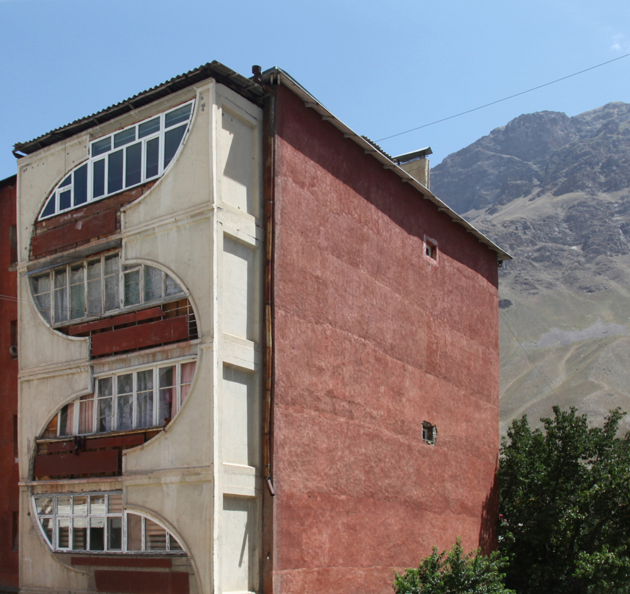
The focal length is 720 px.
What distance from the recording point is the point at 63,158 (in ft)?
68.1

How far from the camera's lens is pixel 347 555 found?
19016 millimetres

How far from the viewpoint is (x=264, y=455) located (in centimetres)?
1709

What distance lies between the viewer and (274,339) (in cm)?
1777

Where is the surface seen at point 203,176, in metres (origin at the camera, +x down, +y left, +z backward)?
(-2.93, 2.69, -17.39)

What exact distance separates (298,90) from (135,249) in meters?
6.04

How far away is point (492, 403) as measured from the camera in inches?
1128

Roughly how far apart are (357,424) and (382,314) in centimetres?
377

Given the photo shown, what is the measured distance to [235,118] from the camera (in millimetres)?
18344

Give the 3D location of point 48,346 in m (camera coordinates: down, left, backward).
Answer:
(1.36, 7.37, -19.83)

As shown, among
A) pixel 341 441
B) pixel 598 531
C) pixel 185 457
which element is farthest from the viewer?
pixel 598 531

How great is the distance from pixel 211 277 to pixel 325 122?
6580 millimetres

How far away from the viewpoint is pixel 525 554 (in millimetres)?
27312

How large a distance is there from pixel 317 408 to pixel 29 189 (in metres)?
10.9

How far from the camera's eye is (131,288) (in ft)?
61.1

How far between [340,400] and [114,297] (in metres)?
6.69

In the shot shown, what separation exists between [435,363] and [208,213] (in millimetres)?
11186

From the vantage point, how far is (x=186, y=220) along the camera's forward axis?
17.5 m

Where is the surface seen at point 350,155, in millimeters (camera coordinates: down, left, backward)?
(-4298, -1079, -21766)

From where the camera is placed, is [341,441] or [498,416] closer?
[341,441]

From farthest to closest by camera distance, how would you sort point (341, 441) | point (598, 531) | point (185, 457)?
1. point (598, 531)
2. point (341, 441)
3. point (185, 457)

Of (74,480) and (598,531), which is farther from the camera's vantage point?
(598,531)

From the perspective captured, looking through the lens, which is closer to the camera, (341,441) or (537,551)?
(341,441)
